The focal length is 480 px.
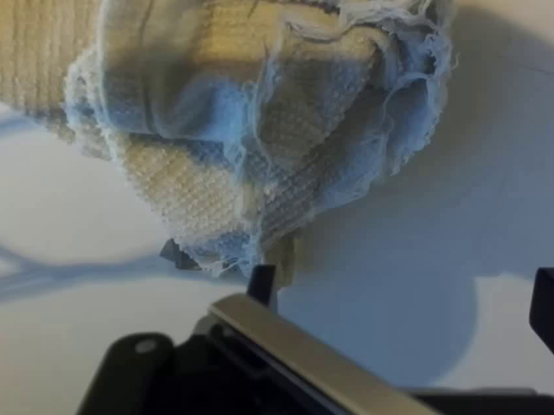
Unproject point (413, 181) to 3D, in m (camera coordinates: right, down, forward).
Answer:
(0.065, -0.012, 0.225)

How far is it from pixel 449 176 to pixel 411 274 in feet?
0.183

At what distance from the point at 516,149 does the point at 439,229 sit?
5.2 centimetres

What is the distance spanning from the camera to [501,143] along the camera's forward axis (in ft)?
0.715

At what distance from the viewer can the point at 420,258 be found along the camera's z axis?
243 mm

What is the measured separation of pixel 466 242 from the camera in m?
0.238

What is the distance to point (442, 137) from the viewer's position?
0.217 m

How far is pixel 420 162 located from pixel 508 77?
0.053 m

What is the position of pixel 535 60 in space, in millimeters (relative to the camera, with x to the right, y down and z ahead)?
(113, -64, 203)

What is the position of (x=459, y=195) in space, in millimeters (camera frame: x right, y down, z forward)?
(89, -6, 228)

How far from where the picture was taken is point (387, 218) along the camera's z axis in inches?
9.19

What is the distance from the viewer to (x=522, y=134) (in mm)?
216

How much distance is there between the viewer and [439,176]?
0.224 m

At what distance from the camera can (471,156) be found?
8.66 inches

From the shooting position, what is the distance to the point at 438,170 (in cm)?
22.3
